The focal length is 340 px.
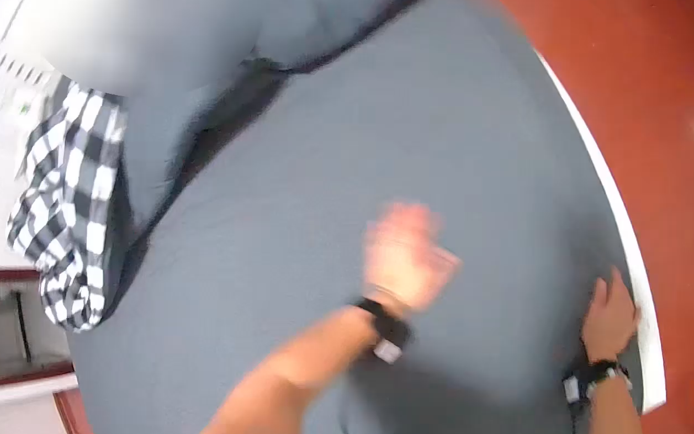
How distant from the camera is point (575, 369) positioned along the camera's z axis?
1.210 ft

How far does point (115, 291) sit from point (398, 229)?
735 millimetres

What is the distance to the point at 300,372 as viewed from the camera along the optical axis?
11.80 inches

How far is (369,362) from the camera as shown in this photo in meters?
0.439

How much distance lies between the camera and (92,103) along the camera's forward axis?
1.733 feet

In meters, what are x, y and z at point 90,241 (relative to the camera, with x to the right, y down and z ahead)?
(-0.536, 0.040, 0.561)

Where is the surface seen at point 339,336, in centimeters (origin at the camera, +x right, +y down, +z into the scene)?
(-0.7, 13.1, 35.9)

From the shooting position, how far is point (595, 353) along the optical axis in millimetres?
362

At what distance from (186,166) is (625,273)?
853 mm

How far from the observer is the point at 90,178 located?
52.8 centimetres

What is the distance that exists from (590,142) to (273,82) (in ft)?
1.945

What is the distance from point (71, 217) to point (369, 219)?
0.624 metres

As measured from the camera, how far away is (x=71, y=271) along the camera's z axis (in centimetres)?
71.9

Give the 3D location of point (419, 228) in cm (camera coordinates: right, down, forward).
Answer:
(10.3, 1.5, 47.3)

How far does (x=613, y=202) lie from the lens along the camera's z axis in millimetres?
471

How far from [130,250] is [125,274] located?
0.079 m

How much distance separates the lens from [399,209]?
1.614 ft

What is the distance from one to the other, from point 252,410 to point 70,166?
63.8 centimetres
